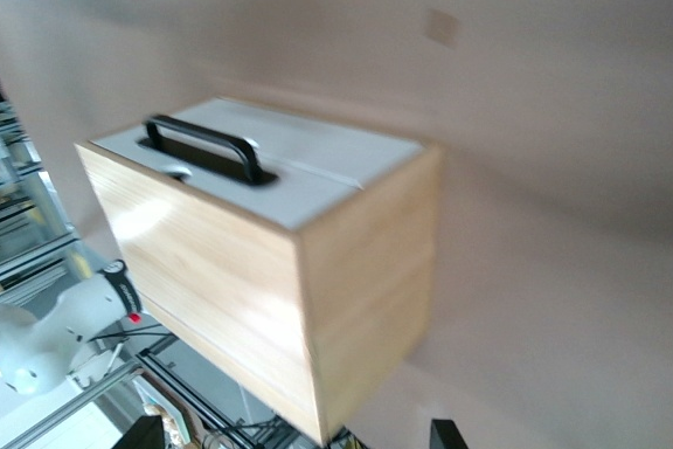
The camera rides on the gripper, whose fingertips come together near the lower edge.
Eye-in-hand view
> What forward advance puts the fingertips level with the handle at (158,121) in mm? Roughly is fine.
302 mm
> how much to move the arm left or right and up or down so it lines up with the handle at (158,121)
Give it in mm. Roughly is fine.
157 mm to the left and 166 mm up
